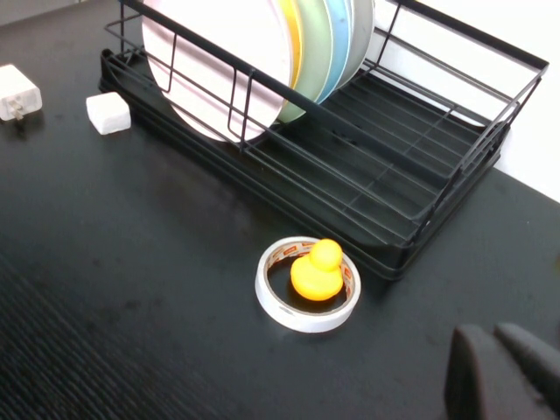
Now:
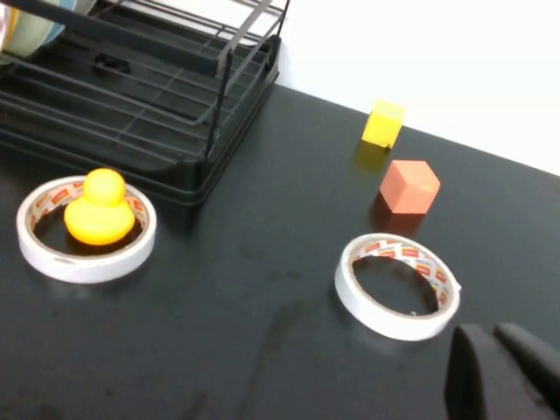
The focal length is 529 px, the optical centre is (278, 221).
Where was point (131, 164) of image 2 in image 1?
[349, 234]
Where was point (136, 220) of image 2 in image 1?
[344, 284]
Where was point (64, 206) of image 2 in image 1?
[291, 258]
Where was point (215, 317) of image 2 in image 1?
[391, 391]
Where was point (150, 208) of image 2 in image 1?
[357, 279]
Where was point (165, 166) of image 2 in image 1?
[377, 243]
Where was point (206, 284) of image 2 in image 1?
[389, 358]
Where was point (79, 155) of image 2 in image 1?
[310, 216]
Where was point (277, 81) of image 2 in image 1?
[496, 165]
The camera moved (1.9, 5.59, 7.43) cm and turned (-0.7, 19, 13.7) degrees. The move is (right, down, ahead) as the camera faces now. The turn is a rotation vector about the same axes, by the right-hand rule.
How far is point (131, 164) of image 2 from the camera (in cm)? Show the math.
In image 1: (349, 234)
Lens distortion: small
Corrected for the turn = (349, 234) rotated by (0.7, -19, -13.7) degrees = (174, 231)
Disparity in y = 231 - 164 = 67 px
Pixels from centre = 231 - 221 = 10 px
Depth = (focal length * move down - pixels from centre * move ahead) / disparity = (529 * 5.59 - 10 * 7.43) / 67 = (2957.11 - 74.3) / 67 = 2882.81 / 67 = 43.0 cm
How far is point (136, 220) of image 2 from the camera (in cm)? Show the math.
In image 1: (344, 284)
Lens distortion: small
Corrected for the turn = (344, 284) rotated by (0.7, -19, -13.7) degrees = (181, 282)
Disparity in y = 282 - 220 = 62 px
Pixels from centre = 282 - 221 = 61 px
Depth = (focal length * move down - pixels from centre * move ahead) / disparity = (529 * 5.59 - 61 * 7.43) / 62 = (2957.11 - 453.23) / 62 = 2503.88 / 62 = 40.4 cm
